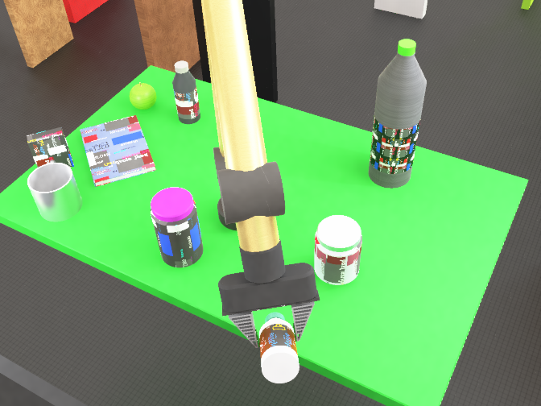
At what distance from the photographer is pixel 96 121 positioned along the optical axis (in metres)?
1.49

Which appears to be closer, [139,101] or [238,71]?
[238,71]

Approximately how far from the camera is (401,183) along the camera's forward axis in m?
1.29

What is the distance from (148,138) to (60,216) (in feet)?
0.94

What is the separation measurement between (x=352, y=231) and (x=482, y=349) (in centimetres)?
105.6

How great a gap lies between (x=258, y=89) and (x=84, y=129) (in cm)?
143.0

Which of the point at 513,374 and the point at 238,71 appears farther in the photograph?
the point at 513,374

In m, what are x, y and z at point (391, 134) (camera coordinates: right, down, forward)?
(0.230, -0.131, 1.195)

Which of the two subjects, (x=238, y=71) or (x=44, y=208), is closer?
(x=238, y=71)

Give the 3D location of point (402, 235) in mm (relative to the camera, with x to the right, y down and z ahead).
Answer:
(251, 62, 1204)

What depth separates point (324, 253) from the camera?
1071mm

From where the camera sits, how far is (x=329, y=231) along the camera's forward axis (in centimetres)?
107.6

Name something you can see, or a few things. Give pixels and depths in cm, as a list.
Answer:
- mug [59,199]: 122.3 cm
- box [50,147]: 132.2 cm
- bottle [185,94]: 140.6 cm

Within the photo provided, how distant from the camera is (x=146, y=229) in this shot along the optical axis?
4.064 ft

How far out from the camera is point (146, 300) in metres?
2.08

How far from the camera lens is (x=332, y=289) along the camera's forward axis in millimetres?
1121

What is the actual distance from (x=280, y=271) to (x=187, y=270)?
389mm

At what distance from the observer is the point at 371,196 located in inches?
50.41
